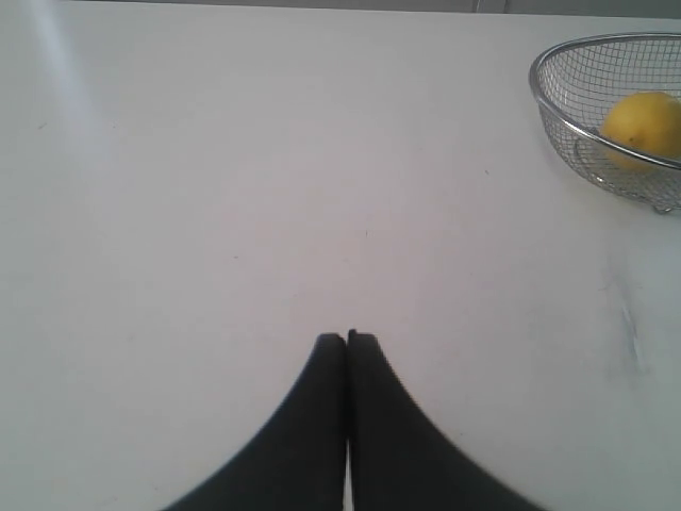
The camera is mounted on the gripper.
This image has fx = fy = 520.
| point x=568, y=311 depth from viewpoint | 30.1 cm |
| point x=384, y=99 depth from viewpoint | 49.1 cm |
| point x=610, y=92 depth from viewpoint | 46.6 cm |
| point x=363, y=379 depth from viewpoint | 9.4 cm |
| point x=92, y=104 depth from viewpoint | 45.9 cm |
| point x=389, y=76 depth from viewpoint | 52.9 cm |
